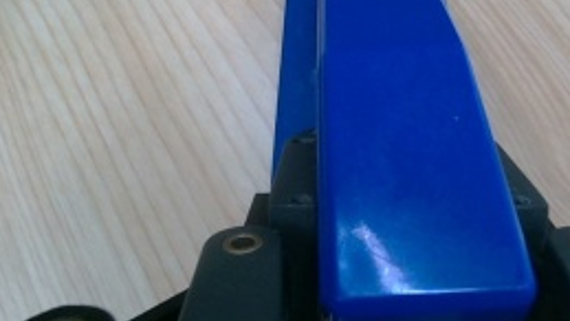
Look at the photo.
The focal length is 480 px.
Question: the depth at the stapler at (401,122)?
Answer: That's 0.082 m.

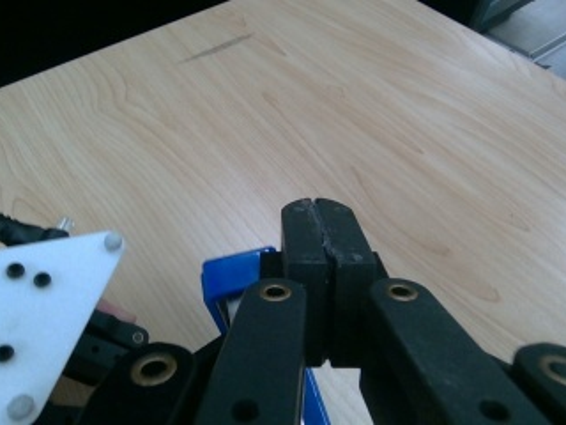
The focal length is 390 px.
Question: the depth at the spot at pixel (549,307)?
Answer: That's 0.246 m.

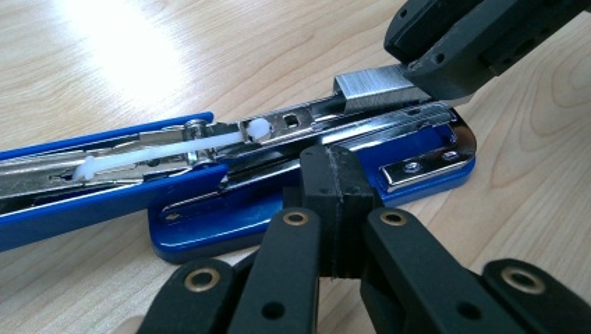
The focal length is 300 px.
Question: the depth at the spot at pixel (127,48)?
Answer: That's 0.174 m.

